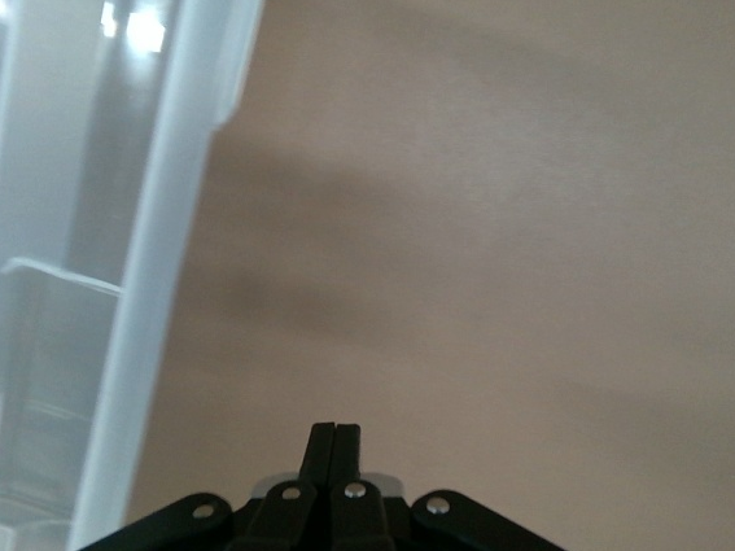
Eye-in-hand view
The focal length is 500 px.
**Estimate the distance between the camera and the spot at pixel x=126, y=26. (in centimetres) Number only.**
29.3

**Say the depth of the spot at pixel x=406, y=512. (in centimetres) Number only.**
11.6

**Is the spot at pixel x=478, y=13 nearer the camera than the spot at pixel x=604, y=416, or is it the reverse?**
spot at pixel x=478, y=13

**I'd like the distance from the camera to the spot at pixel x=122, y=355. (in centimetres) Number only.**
28.1

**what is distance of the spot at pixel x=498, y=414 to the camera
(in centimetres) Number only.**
33.2

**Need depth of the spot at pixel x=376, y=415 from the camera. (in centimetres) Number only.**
33.8

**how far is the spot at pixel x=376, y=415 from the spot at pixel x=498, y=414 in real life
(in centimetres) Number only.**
8.1

